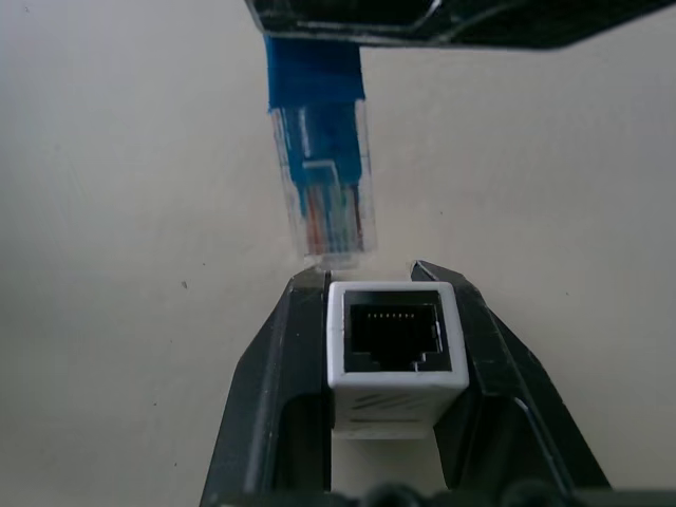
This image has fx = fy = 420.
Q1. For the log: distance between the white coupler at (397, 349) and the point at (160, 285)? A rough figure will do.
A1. 7 centimetres

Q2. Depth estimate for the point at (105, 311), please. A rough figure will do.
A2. 10 centimetres

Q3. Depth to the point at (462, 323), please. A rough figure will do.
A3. 7 centimetres

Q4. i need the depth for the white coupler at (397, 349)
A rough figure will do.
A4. 7 centimetres

